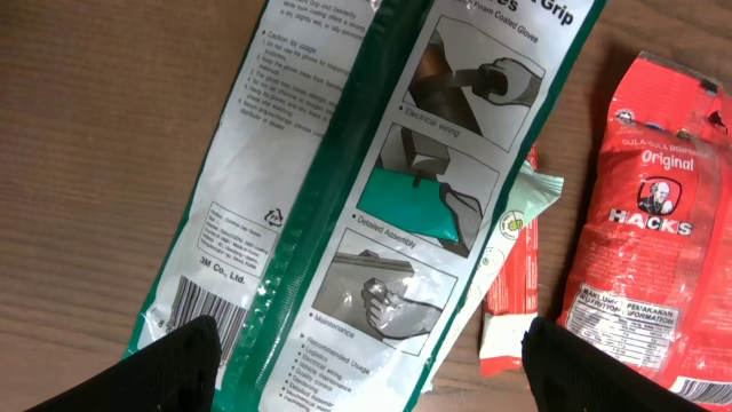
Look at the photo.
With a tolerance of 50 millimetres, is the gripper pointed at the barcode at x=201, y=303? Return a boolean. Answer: False
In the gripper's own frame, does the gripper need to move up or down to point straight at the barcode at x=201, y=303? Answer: Down
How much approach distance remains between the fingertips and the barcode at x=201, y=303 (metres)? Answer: About 0.056 metres
